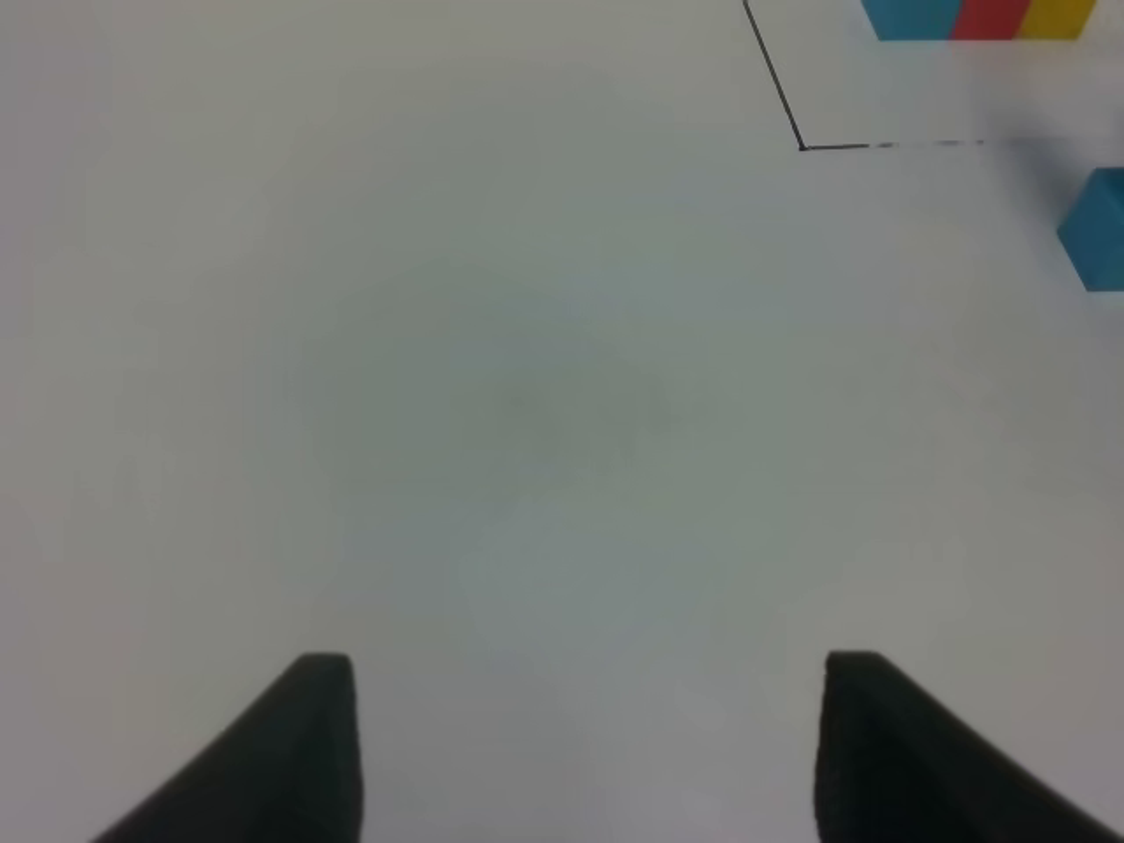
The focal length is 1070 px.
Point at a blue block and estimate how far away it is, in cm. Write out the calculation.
Position in the image: (1091, 232)
Opposite edges: (1091, 176), (1091, 290)
Span in the image = 290 - 176 = 114 px
True span ≈ 5.3 cm
Depth = focal length · true span / span in the image = 1070 · 5.3 / 114 = 49.7 cm
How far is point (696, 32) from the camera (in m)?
0.601
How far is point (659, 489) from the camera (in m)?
0.421
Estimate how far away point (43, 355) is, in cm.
43.5
